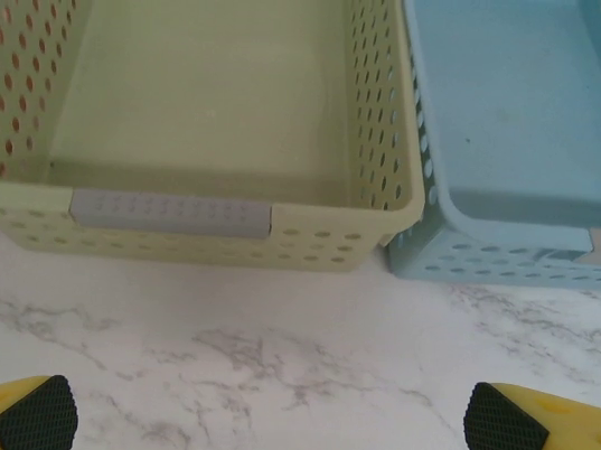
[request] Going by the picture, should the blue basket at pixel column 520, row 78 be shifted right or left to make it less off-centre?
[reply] left
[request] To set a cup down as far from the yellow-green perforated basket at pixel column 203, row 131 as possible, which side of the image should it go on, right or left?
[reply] right
